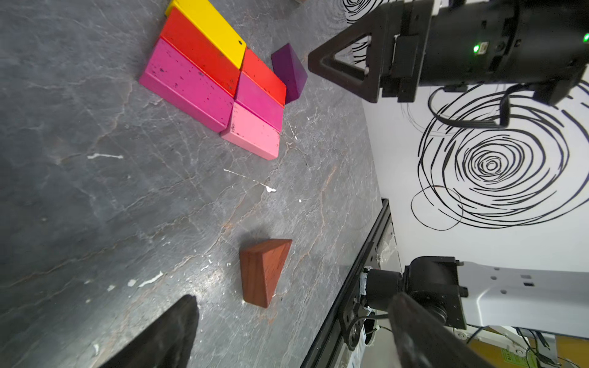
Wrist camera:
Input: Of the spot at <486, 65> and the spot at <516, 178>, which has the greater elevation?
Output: The spot at <516, 178> is higher.
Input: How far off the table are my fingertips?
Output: I'd estimate 9.0 centimetres.
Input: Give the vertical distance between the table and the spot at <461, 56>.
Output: Its height is 17.1 centimetres.
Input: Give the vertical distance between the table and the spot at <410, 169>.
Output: Its height is 7.5 centimetres.
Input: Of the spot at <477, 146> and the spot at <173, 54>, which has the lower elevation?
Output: It's the spot at <173, 54>.
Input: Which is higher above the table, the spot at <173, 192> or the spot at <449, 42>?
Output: It's the spot at <449, 42>.
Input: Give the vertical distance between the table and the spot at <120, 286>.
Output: Its height is 0.0 centimetres.
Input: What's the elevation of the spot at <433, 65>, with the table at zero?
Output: Its height is 15.4 centimetres.
